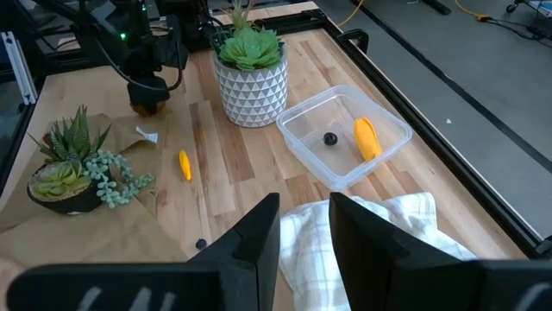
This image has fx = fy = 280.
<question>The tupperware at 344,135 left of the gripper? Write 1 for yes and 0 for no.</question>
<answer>0</answer>
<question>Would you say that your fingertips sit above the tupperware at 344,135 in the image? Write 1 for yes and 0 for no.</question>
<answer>0.</answer>
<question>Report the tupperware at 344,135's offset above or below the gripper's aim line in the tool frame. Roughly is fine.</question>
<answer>Move 0.09 m down.</answer>
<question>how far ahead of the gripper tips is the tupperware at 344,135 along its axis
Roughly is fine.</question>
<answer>0.41 m ahead.</answer>
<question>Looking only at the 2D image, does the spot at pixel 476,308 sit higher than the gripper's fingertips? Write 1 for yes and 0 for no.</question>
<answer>0.</answer>
